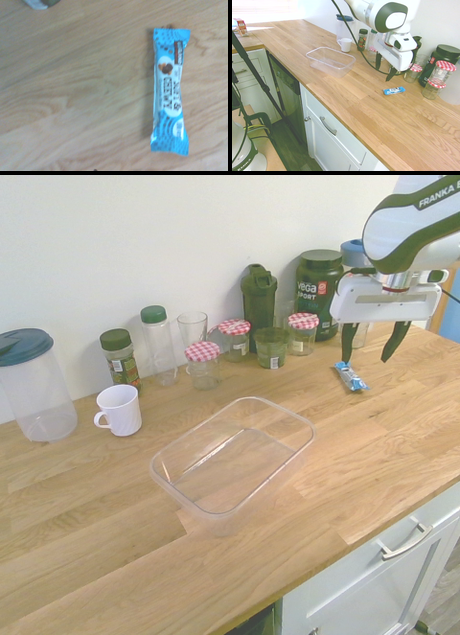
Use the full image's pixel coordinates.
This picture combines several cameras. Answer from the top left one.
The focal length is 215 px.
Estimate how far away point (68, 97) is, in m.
0.274
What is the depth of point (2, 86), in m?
0.282
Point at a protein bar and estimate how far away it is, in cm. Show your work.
Position in the image: (171, 91)
Endpoints: (169, 152), (172, 29)
Size in the image = sqrt((172 - 169)^2 + (152 - 29)^2) = 123 px
Real size ≈ 14.4 cm
Distance = focal length * real size / size in the image = 215 * 14.4 / 123 = 25.2 cm
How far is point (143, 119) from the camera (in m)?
0.260
